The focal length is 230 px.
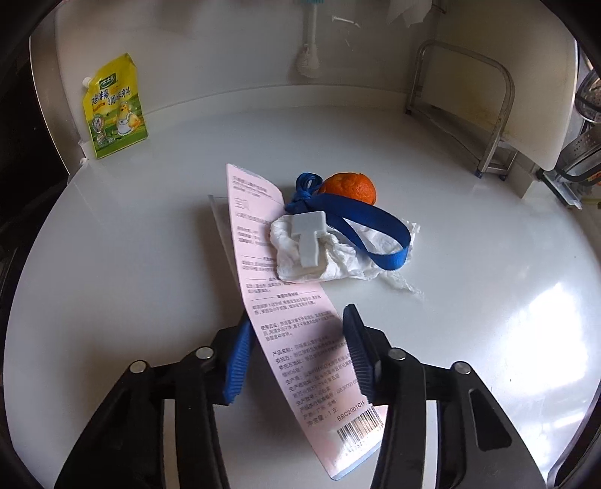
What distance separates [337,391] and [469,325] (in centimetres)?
10.6

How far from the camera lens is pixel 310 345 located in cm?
10.6

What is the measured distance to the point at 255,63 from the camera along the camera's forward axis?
0.900ft

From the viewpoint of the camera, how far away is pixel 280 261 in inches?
5.03

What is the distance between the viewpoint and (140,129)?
284 mm

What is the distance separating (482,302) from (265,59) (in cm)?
42.3

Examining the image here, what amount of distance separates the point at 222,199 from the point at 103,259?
12.9 centimetres

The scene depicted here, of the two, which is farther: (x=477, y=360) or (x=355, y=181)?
(x=355, y=181)

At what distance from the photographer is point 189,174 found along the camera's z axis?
0.220 m

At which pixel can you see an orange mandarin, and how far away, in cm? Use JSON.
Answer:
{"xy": [351, 187], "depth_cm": 16.6}

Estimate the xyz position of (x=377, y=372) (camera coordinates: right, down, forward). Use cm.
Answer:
(2.7, 4.2, 7.0)

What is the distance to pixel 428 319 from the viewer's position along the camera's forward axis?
12.9 centimetres

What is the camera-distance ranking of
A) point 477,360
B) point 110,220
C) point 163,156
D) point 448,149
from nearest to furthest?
1. point 477,360
2. point 110,220
3. point 163,156
4. point 448,149

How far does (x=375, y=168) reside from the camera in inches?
8.92

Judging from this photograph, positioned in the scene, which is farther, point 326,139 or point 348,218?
point 326,139

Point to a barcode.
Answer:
(360, 427)

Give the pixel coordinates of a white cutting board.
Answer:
(499, 94)

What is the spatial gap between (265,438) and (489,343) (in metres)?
0.158

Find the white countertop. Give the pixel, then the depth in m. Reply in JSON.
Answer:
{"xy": [488, 301], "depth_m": 0.133}

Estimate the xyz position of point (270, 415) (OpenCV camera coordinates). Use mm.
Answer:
(-16, 85, 97)

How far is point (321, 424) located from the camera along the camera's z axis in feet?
0.263
